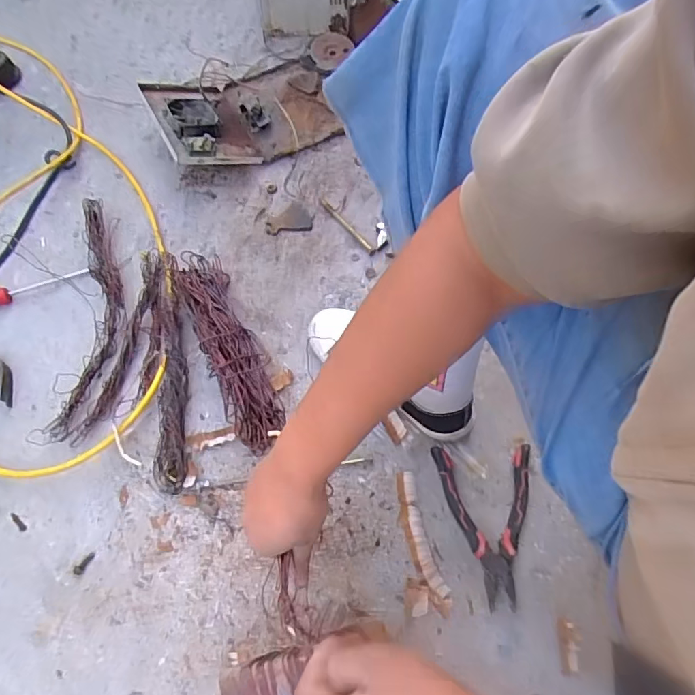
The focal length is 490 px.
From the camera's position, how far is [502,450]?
64.1cm

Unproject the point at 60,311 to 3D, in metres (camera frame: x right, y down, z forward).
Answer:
(-0.420, -0.052, 0.721)

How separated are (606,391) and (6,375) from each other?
71.8cm

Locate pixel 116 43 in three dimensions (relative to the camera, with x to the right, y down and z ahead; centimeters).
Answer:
(-46.2, -60.7, 98.3)

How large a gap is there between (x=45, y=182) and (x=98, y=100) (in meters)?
0.210

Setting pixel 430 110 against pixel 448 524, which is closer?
pixel 430 110

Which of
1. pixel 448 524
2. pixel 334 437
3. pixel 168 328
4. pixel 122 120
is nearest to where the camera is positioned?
pixel 334 437

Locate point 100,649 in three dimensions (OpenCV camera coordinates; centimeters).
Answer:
(-27.2, 33.3, 54.2)

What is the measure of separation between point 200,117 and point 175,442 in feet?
1.773

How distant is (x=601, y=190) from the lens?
7.68 inches

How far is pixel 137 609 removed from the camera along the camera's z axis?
1.832ft

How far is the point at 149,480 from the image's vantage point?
62.0 centimetres

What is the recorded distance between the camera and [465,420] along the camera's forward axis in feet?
2.000

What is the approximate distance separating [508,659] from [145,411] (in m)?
0.525

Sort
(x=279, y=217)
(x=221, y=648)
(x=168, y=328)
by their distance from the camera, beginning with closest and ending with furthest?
(x=221, y=648) → (x=168, y=328) → (x=279, y=217)

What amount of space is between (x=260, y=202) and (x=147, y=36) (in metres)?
0.488

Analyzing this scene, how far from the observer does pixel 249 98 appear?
2.887ft

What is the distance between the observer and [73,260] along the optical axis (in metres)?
0.755

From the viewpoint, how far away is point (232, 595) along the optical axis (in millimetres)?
566

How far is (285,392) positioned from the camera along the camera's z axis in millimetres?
672

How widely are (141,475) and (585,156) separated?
0.605 meters

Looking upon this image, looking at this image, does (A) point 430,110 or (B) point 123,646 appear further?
(B) point 123,646

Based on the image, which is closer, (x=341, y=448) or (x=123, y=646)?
(x=341, y=448)
